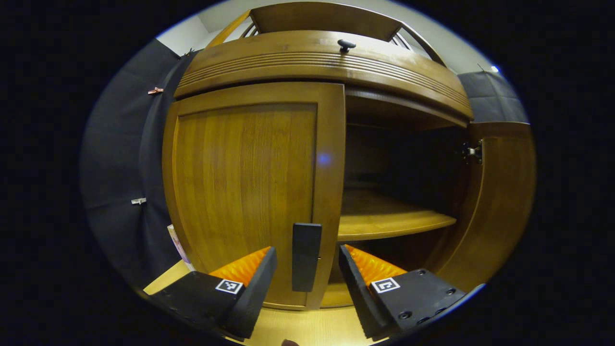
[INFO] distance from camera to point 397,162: 52 cm.
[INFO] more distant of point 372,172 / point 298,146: Point 372,172.
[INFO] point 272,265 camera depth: 12 cm.
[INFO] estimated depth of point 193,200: 19 cm.
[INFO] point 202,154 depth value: 18 cm.
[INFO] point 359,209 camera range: 32 cm.
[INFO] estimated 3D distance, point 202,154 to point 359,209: 32 cm.
